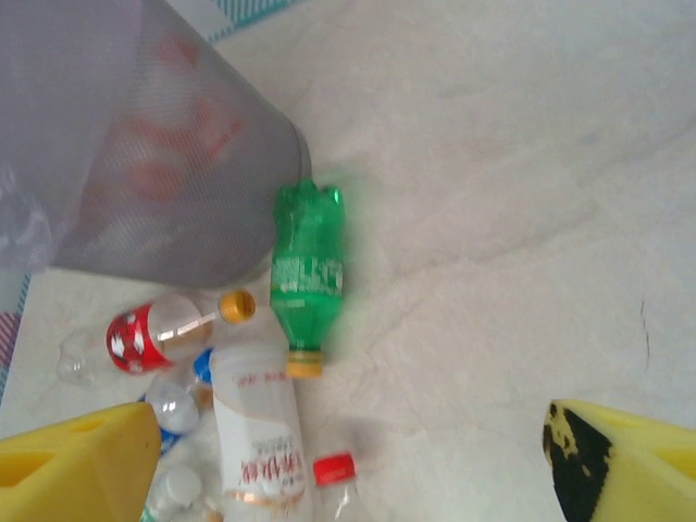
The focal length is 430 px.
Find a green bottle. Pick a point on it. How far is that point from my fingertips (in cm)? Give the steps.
Where the fingertips would meet: at (349, 423), depth ≈ 9.3 cm
Green bottle: at (307, 266), depth ≈ 33.6 cm
Forward = object depth - fingertip depth = 33.6 - 9.3 = 24.3 cm
Right of the fingertips ≈ -2.9 cm
Down from the fingertips ≈ -3.2 cm
Straight-line distance = sqrt(forward^2 + right^2 + down^2) = sqrt(24.3^2 + (-2.9)^2 + (-3.2)^2) = 24.7 cm
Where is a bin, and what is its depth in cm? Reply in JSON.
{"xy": [163, 141], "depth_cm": 28.0}
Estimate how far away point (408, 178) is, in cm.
37.4
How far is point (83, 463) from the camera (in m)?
0.07
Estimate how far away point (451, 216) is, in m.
0.34
